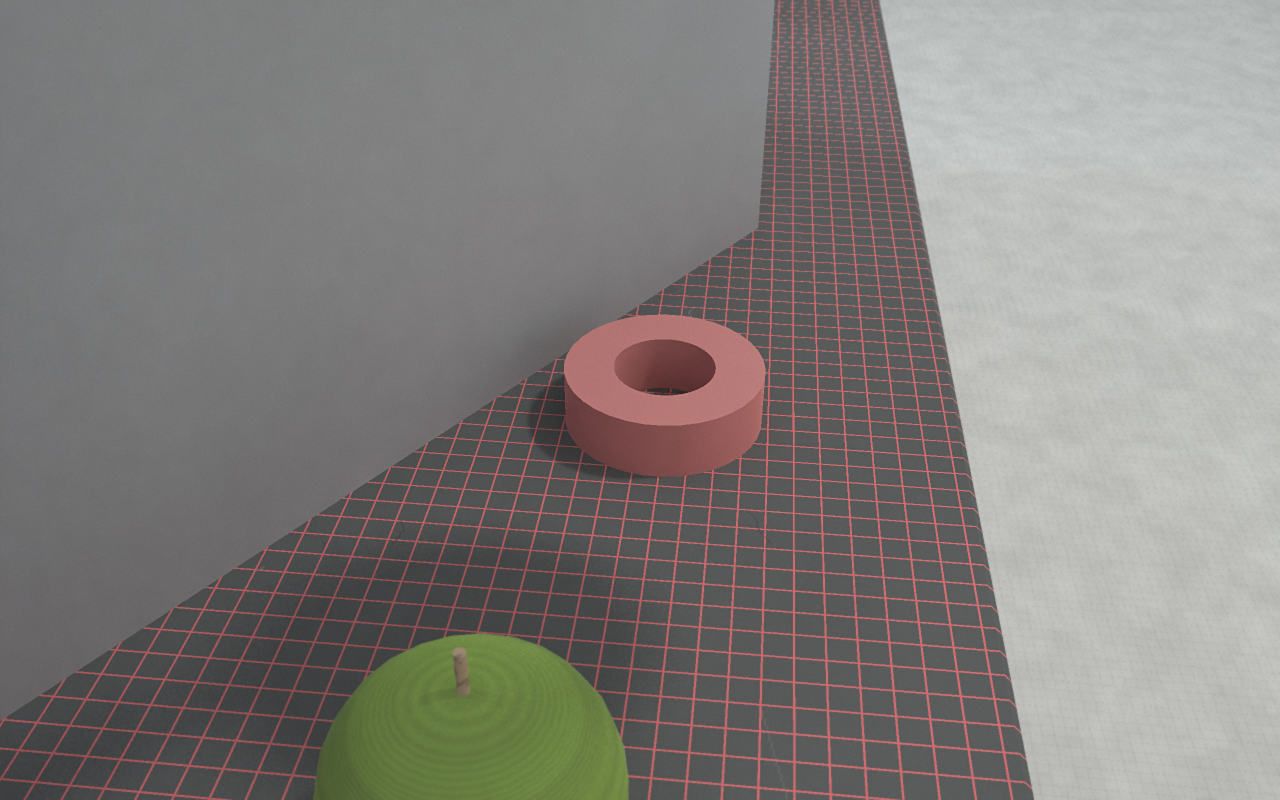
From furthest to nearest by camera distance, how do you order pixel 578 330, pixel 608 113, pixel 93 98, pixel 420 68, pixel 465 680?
pixel 578 330 → pixel 608 113 → pixel 420 68 → pixel 93 98 → pixel 465 680

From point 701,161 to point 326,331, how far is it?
17.5 centimetres

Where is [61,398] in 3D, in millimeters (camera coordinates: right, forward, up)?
(-128, 272, 0)

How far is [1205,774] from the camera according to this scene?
1095 mm

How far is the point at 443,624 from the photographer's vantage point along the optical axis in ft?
1.042

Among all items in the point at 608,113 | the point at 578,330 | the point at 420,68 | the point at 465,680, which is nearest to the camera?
the point at 465,680

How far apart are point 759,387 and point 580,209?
85 mm

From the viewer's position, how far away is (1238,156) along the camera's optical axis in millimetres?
2216

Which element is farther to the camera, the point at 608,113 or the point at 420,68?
the point at 608,113

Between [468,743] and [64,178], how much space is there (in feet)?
0.471

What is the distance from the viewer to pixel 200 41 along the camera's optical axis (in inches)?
10.55

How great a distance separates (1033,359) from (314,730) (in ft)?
4.918

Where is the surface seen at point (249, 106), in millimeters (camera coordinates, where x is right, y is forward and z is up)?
(-90, 284, 68)

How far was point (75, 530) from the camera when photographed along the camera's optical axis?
0.288 m

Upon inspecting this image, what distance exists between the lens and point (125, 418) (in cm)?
28.8

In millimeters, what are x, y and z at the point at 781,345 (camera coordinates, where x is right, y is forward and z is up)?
(50, 430, 19)

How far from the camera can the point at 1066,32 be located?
109.21 inches

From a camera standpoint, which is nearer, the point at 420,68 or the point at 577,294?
the point at 420,68

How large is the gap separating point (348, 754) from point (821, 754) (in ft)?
0.376

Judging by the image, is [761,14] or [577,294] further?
[761,14]

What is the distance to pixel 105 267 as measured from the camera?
0.883 ft

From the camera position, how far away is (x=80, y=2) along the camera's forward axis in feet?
0.799
